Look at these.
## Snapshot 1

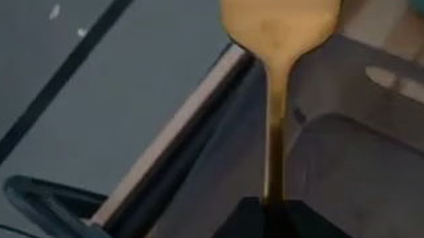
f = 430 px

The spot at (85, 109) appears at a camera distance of 1.44 m.
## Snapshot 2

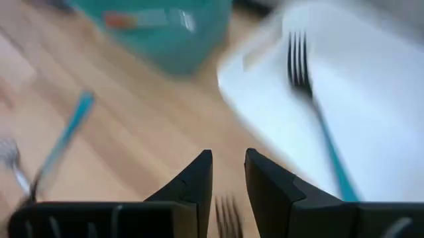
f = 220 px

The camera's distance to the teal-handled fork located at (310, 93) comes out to 0.24 m.
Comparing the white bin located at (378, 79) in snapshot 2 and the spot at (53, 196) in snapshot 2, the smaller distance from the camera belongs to the white bin located at (378, 79) in snapshot 2.
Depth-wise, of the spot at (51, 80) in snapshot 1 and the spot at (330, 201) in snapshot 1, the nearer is the spot at (330, 201) in snapshot 1.
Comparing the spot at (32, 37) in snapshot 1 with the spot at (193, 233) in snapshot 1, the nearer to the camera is the spot at (193, 233) in snapshot 1.
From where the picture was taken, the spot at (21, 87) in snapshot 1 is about 1.58 m away.
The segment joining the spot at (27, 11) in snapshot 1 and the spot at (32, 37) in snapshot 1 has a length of 0.13 m.
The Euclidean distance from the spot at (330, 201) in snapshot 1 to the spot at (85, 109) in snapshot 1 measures 1.30 m.
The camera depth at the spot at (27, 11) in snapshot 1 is 1.71 m.
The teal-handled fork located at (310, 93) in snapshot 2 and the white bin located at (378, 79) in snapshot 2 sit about 0.06 m from each other.
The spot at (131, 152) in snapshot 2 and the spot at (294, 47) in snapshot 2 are 0.22 m apart.
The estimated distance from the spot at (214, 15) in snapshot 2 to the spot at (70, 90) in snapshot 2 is 0.22 m.
